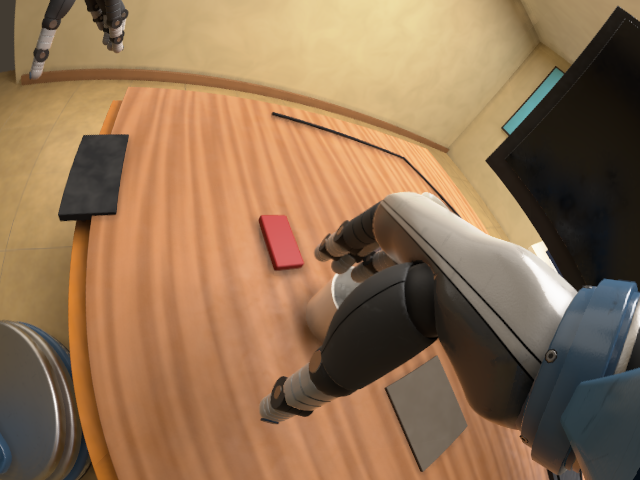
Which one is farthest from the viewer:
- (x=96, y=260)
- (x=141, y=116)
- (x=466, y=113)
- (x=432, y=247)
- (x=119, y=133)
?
(x=466, y=113)

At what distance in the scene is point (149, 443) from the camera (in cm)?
22.6

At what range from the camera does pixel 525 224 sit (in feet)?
11.416

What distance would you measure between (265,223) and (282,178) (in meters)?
0.180

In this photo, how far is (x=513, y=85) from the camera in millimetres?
3266

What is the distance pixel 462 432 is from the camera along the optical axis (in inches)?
17.36

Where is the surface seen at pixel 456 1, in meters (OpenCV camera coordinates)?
(1.601, -2.797, 1.977)

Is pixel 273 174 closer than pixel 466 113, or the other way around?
pixel 273 174

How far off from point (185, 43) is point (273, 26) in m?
0.813

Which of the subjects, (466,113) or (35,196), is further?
(466,113)

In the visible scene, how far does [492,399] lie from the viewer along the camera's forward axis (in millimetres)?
60

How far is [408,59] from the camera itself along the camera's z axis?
2.658 m

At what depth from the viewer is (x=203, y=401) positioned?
0.299 m

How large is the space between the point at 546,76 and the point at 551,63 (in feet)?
1.033

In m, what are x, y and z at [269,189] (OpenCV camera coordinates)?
(-0.116, -0.116, 0.604)

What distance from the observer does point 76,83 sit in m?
1.363

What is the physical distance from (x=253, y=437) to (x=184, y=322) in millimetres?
196

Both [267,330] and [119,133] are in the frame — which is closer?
[267,330]

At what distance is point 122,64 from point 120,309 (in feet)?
8.366

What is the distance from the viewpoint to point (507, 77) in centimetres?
327.0

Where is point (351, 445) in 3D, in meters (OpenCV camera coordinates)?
(0.051, 0.333, 0.346)

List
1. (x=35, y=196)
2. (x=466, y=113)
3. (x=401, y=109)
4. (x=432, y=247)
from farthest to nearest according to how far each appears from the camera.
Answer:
(x=466, y=113)
(x=401, y=109)
(x=35, y=196)
(x=432, y=247)

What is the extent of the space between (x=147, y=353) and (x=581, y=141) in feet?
3.092
